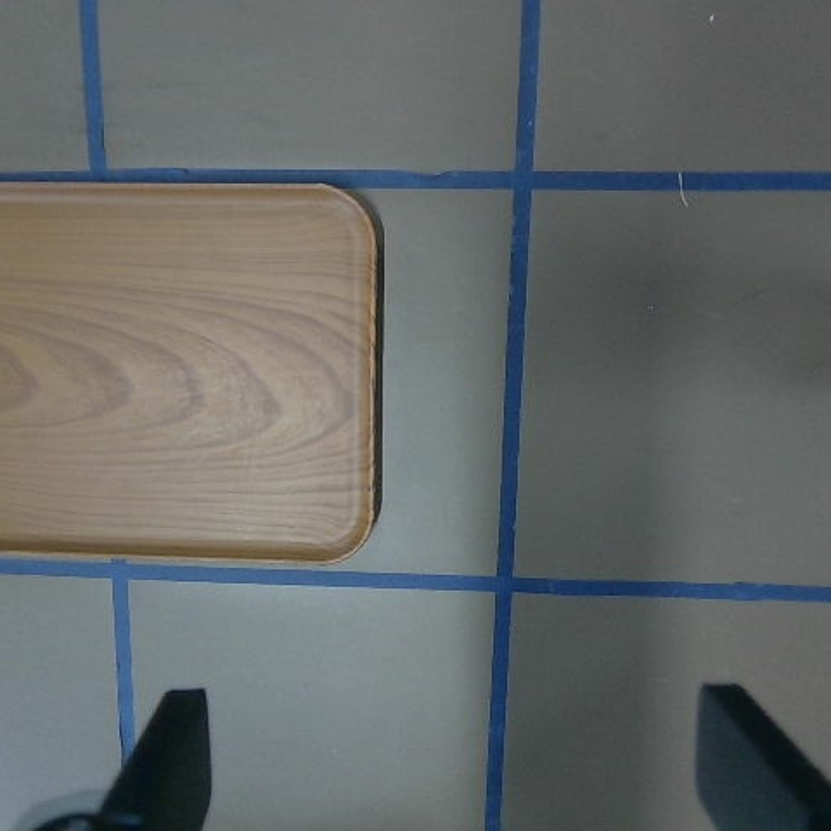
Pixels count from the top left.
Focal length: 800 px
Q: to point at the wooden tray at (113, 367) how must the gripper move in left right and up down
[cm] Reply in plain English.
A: Correction is 17.6 cm to the left and 5.4 cm up.
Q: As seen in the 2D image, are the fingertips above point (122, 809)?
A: Yes.
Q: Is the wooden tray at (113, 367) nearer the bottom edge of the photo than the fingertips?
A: No.
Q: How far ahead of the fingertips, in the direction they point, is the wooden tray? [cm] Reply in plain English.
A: It's 32.7 cm.
